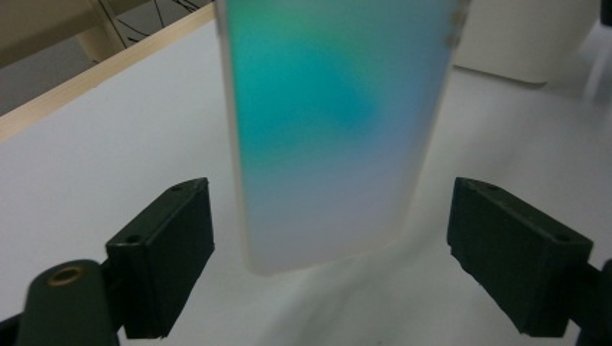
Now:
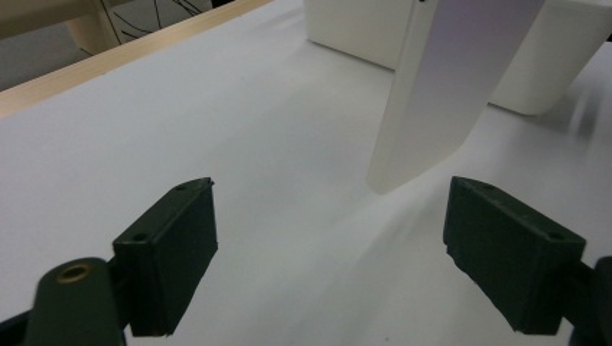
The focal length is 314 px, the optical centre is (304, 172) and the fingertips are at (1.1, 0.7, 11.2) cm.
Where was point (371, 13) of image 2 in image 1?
out of view
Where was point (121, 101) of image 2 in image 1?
[115, 110]
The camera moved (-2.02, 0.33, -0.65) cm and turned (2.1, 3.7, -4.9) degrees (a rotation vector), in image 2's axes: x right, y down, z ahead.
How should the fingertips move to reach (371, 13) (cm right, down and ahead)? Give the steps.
Match in image 1: out of view, so can't triangulate
Depth ≈ 29.7 cm
Right of the camera ≈ 6.4 cm
Down from the camera ≈ -15.2 cm
From the fingertips = (right, down, depth) - fingertips = (6.4, -15.2, 29.7) - (1.1, 0.7, 11.2) = (5.3, -15.9, 18.5) cm
If I closed now, would that point be between the fingertips? no
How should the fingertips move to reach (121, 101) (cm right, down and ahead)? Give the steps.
Match in image 1: (115, 110)
Lens distortion: small
Without the rotation = (115, 110) rotated by (-2.1, -3.7, 4.9) degrees = (94, 102)
Parallax in x = 94 - 121 = -27 px
Pixels from centre = 94 - 304 = -210 px
Depth = (focal length × move right - pixels from centre × move ahead) / parallax = (314 × (-2.02) - (-210) × (-0.65)) / (-27) = (-634.28 - 136.5) / (-27) = -770.78 / (-27) = 28.5 cm
Right of the camera ≈ -16.8 cm
Down from the camera ≈ -6.5 cm
From the fingertips = (right, down, depth) - fingertips = (-16.8, -6.5, 28.5) - (1.1, 0.7, 11.2) = (-17.9, -7.2, 17.3) cm
If I closed now, would that point be between the fingertips? no
